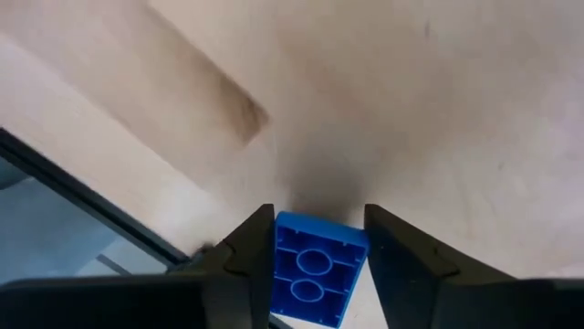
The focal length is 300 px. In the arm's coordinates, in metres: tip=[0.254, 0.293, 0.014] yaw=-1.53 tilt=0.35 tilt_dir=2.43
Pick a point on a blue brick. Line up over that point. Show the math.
Blue brick: pixel (314, 268)
Spot straight below the gripper: (321, 216)
Gap right in the picture ≈ 0.001 m
Gap up in the picture ≈ -0.010 m
Picture right, in the arm's axes = (cos(yaw), sin(yaw)) = (cos(-1.53), sin(-1.53)) = (0.041, -0.999)
Picture up, in the arm's axes = (-sin(yaw), cos(yaw)) = (0.999, 0.041)
Move = gap right × picture right + gap up × picture up = 0.001 × (0.041, -0.999) + (-0.010) × (0.999, 0.041) = (-0.010, -0.001) m
Goal = tip + move = (0.254, 0.293) + (-0.010, -0.001) = (0.244, 0.292) m
Length of the move = √((-0.010)² + (-0.001)²) = 0.010 m
Already lined up (within 0.02 m)? 0.010 < 0.02, so yes
